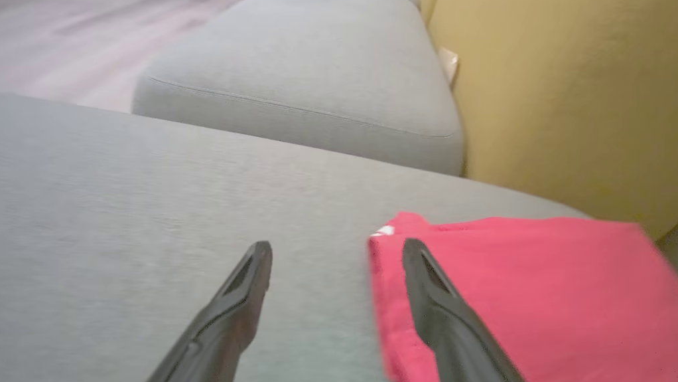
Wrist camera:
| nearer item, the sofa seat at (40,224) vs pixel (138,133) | the sofa seat at (40,224) |
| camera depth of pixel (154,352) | 15.5 centimetres |
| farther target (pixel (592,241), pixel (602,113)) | pixel (602,113) |
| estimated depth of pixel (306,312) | 18.9 centimetres |
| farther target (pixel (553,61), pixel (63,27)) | pixel (63,27) |
